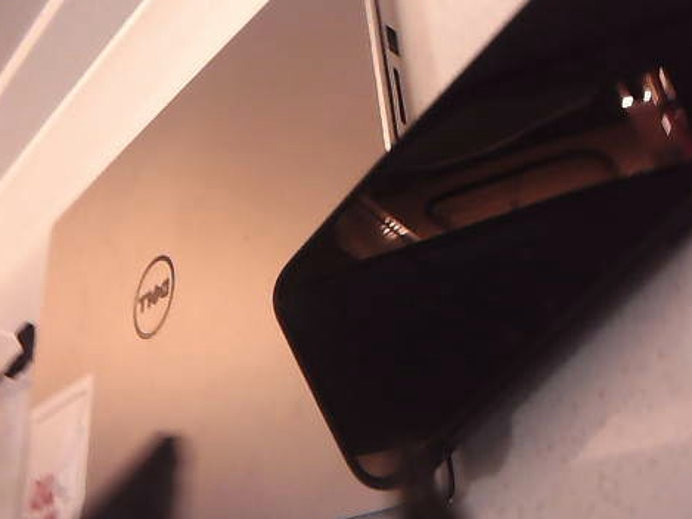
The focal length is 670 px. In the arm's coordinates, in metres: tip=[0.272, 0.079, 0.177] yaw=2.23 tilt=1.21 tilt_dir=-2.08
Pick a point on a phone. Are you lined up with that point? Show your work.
Phone: pixel (509, 202)
Where the gripper would land, going straight down: (633, 503)
Offset right in the picture ≈ -0.009 m
Offset up in the picture ≈ 0.073 m
Picture right, in the arm's axes = (cos(yaw), sin(yaw)) = (cos(2.23), sin(2.23)) = (-0.612, 0.790)
Picture up, in the arm's axes = (-sin(yaw), cos(yaw)) = (-0.790, -0.612)
Move = offset right × picture right + offset up × picture up = -0.009 × (-0.612, 0.790) + 0.073 × (-0.790, -0.612) = (-0.052, -0.052) m
New position = tip + move = (0.272, 0.079) + (-0.052, -0.052) = (0.220, 0.027) m
Length of the move = √((-0.052)² + (-0.052)²) = 0.074 m
Lined up (within 0.02 m)? 0.074 ≥ 0.02, so no
